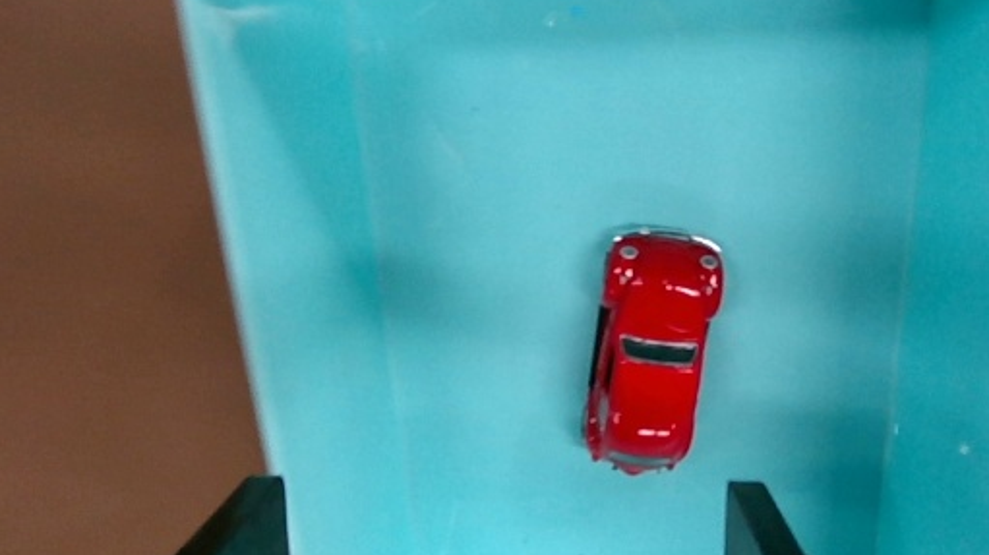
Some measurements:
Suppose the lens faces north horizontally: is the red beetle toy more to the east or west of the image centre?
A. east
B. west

A. east

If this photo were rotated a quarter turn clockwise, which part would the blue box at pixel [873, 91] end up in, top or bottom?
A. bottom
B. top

A. bottom

